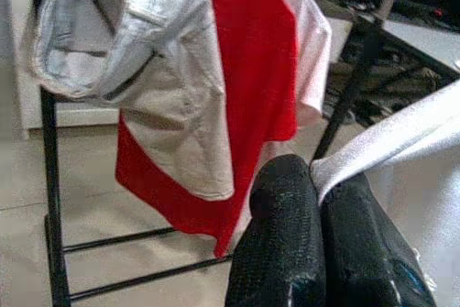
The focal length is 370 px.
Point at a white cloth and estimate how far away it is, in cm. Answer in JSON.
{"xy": [157, 69], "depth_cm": 59.9}
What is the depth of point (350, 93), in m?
1.004
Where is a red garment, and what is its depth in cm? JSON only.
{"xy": [256, 26], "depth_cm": 63.8}
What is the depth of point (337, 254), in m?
0.064
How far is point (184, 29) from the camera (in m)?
0.546
